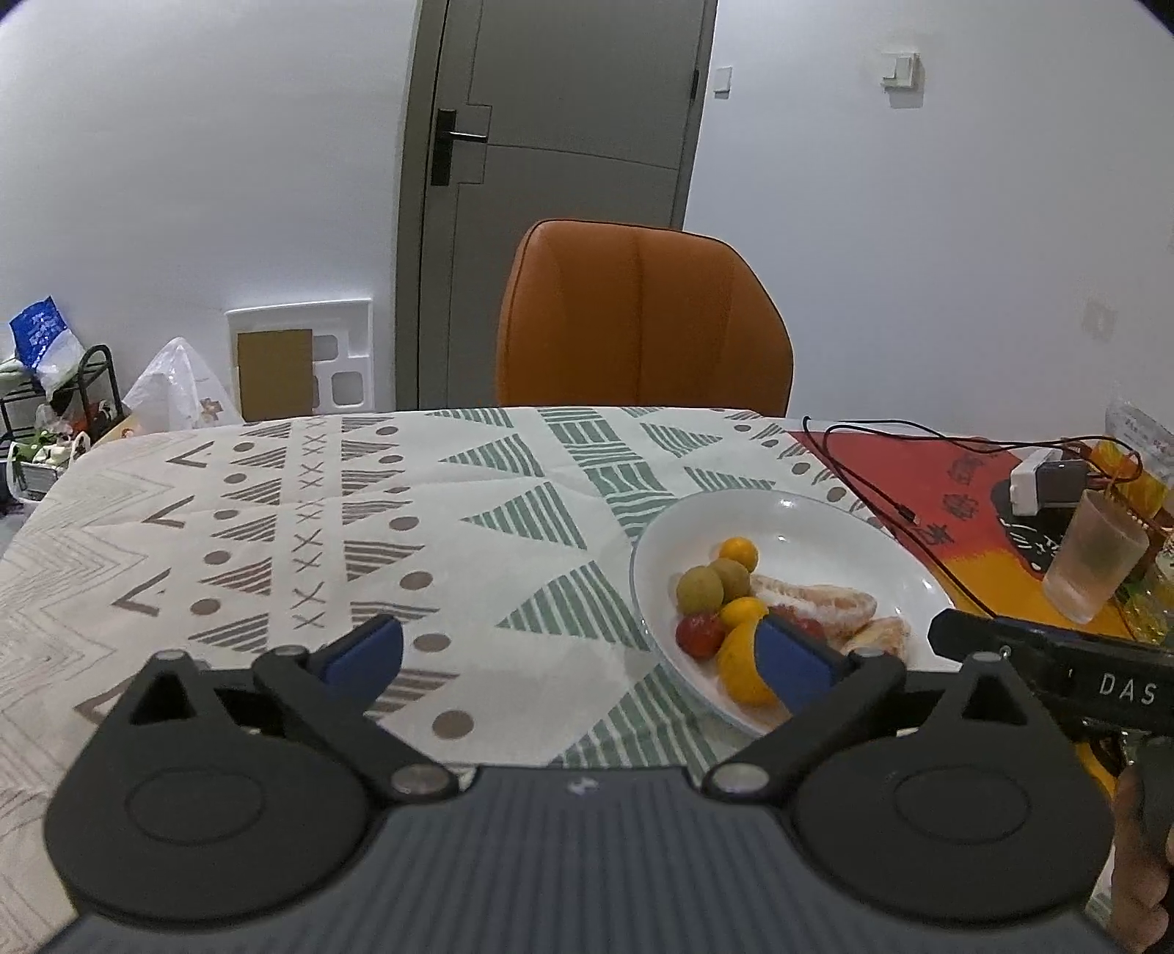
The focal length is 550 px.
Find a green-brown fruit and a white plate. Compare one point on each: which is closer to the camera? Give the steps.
Green-brown fruit: pixel (698, 591), depth: about 28.4 cm
White plate: pixel (808, 541), depth: about 34.1 cm
Depths: 28.4 < 34.1
Answer: green-brown fruit
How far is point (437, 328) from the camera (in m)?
1.57
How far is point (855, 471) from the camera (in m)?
0.50
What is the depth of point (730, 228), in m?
1.38
